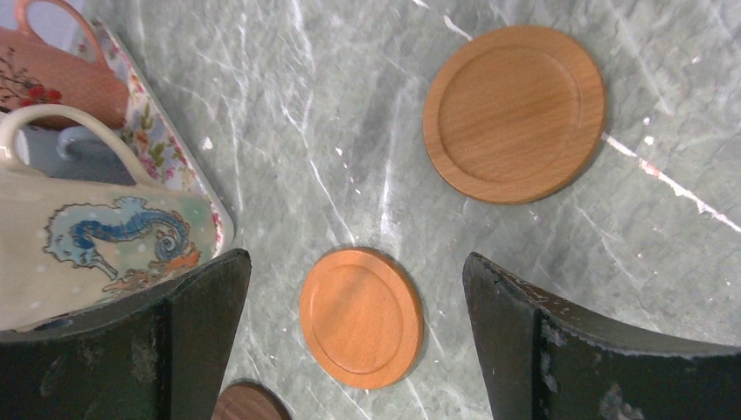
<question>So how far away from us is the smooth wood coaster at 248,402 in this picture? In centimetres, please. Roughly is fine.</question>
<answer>29 cm</answer>
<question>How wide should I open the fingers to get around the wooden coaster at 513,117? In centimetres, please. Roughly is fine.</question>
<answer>9 cm</answer>
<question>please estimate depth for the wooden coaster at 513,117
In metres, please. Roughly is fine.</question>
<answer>0.19 m</answer>
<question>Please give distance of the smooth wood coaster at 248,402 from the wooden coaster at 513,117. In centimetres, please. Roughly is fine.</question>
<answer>28 cm</answer>
